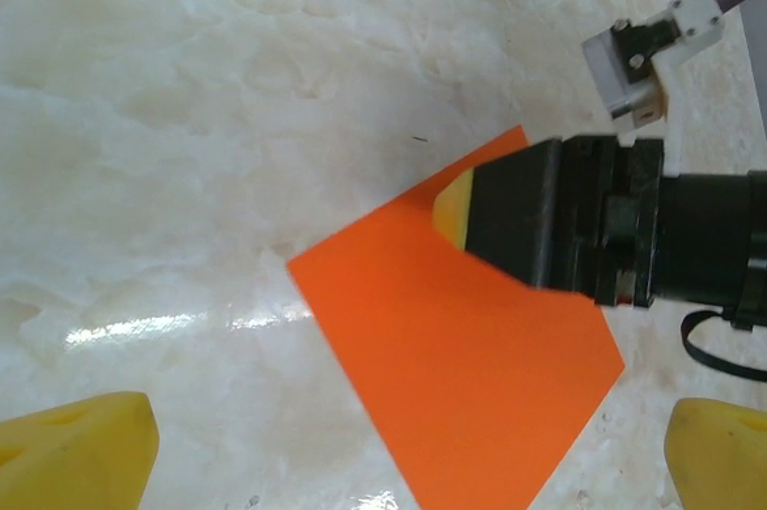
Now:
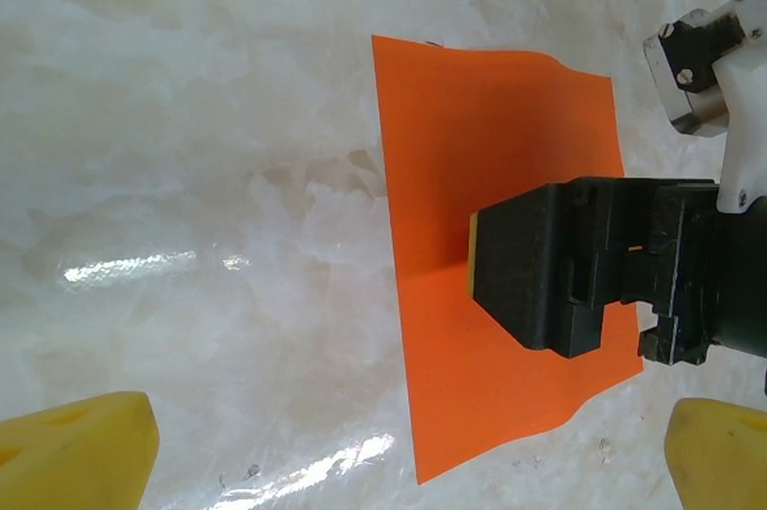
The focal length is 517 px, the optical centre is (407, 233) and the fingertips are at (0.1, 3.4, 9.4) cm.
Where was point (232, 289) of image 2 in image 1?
[242, 343]
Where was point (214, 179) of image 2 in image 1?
[231, 252]
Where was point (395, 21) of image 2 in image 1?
[384, 120]
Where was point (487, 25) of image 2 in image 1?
[465, 119]
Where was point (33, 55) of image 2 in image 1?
[99, 159]
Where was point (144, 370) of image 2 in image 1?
[167, 409]
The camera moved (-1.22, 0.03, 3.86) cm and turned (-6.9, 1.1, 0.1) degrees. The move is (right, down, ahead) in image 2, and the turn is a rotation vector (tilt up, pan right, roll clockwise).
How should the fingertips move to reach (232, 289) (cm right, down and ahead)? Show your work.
In image 1: (242, 343)
Lens distortion: small
With the camera's turn undone = (242, 343) rotated by (6.9, -1.1, -0.1) degrees = (234, 280)
Disparity in y = 280 - 289 = -9 px, too small to triangulate
Depth ≈ 17.3 cm
Right of the camera = (x - centre x) * depth / focal length = (232 - 407) * 17.3 / 517 = -5.9 cm
Down from the camera = (y - centre y) * depth / focal length = (289 - 233) * 17.3 / 517 = 1.9 cm
Offset = (right, down, depth) - fingertips = (-5.9, 1.9, 17.3) - (0.1, 3.4, 9.4) = (-6.0, -1.5, 7.9) cm
Is that point where the fingertips would close? no
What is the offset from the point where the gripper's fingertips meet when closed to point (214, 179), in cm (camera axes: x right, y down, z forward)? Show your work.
In image 1: (231, 252)
Lens distortion: small
With the camera's turn undone = (231, 252) rotated by (6.9, -1.1, -0.1) degrees = (219, 190)
Disparity in y = 190 - 179 = 11 px
Pixels from centre = 190 - 233 = -43 px
Depth = (focal length * move down - pixels from centre * move ahead) / disparity = (517 * 0.03 - (-43) * 3.86) / 11 = (15.51 - (-165.98)) / 11 = 181.49 / 11 = 16.5 cm
Right of the camera = (x - centre x) * depth / focal length = (214 - 407) * 16.5 / 517 = -6.2 cm
Down from the camera = (y - centre y) * depth / focal length = (179 - 233) * 16.5 / 517 = -1.7 cm
Offset = (right, down, depth) - fingertips = (-6.2, -1.7, 16.5) - (0.1, 3.4, 9.4) = (-6.3, -5.1, 7.1) cm
Is that point where the fingertips would close? no
